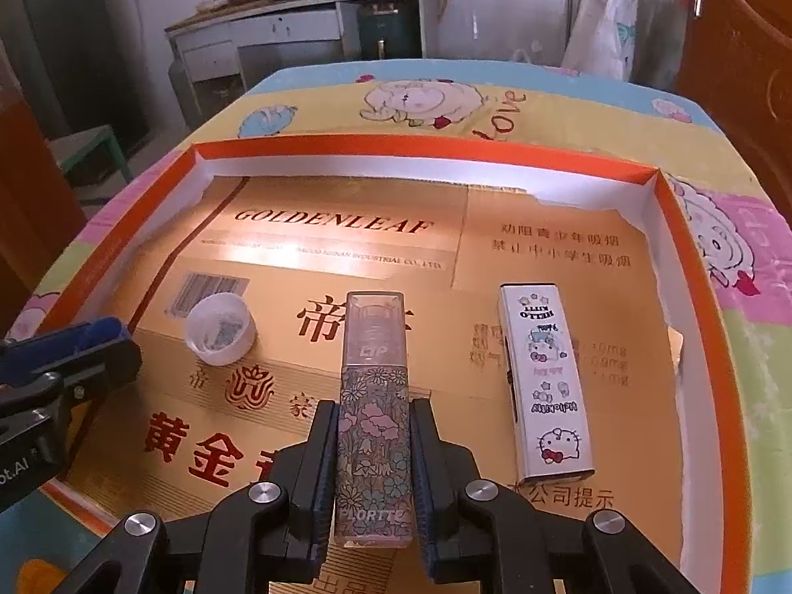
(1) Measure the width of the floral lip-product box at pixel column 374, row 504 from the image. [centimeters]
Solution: Around 2 centimeters.
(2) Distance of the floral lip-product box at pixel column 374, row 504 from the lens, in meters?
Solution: Around 0.09 meters.
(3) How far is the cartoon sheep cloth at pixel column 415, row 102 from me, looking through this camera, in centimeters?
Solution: Around 32 centimeters.
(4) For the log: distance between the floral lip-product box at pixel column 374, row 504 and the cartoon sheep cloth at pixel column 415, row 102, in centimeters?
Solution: Around 32 centimeters.
